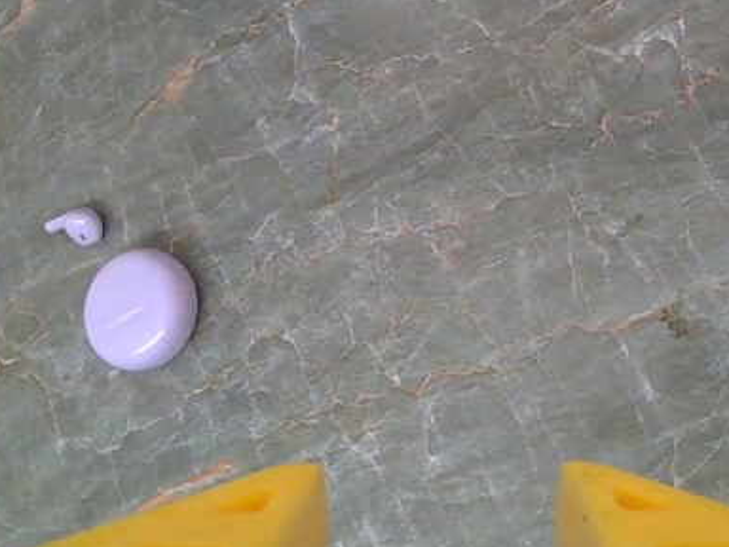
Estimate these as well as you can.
- measured distance the lilac case @ (141, 308) to the table @ (678, 52): 23 cm
- measured distance the lilac earbuds @ (76, 225) to the surface at (695, 56): 26 cm
- measured distance the surface at (188, 333) to the surface at (272, 61): 12 cm
